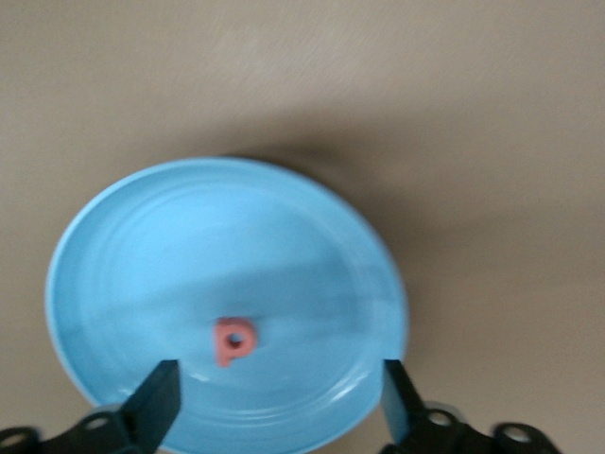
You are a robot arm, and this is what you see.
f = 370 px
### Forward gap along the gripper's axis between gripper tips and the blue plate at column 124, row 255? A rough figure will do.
It's 0.05 m.

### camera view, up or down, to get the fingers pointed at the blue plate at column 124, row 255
Up, as the camera sees it.

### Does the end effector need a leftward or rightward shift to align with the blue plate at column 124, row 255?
Going by the photo, left.

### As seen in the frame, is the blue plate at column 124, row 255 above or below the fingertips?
The blue plate at column 124, row 255 appears above the fingertips in the frame.

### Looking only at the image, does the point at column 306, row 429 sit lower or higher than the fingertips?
In the image, the point at column 306, row 429 appears lower than the fingertips.

